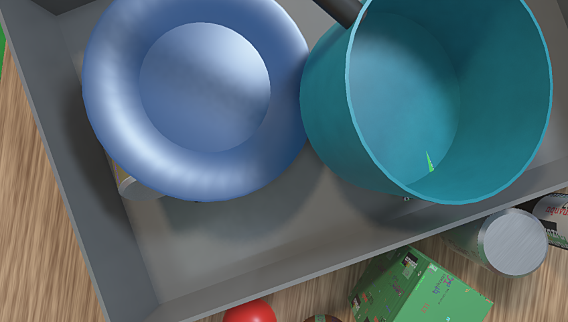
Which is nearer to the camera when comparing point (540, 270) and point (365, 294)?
point (365, 294)

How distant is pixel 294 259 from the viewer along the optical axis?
0.491 m

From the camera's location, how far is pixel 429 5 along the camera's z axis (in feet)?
1.366

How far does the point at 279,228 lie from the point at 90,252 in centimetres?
21.4

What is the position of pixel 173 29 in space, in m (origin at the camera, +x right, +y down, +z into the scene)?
(-0.114, -0.135, 0.429)

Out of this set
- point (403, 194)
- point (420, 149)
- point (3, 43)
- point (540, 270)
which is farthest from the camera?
point (3, 43)

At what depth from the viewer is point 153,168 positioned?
0.411 m

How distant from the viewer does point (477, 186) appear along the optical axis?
0.374 meters

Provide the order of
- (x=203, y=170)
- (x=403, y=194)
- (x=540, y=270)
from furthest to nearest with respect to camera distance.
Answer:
(x=540, y=270)
(x=203, y=170)
(x=403, y=194)

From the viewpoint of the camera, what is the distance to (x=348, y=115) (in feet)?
1.037

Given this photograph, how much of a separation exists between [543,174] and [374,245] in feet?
0.678

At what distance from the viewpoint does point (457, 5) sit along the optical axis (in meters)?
0.402

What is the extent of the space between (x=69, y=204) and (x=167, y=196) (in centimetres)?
13.0

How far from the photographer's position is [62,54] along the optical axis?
51.5 cm

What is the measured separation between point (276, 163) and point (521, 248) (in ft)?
0.821

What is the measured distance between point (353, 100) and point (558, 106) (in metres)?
0.272

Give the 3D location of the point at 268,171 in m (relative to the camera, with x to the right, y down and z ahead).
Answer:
(-0.016, 0.011, 0.446)

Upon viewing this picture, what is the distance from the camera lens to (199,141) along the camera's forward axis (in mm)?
434

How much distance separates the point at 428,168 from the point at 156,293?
14.29 inches

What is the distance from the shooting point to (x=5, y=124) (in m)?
0.540

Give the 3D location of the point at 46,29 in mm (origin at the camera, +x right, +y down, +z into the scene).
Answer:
(-284, -157, 498)

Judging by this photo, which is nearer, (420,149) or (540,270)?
(420,149)
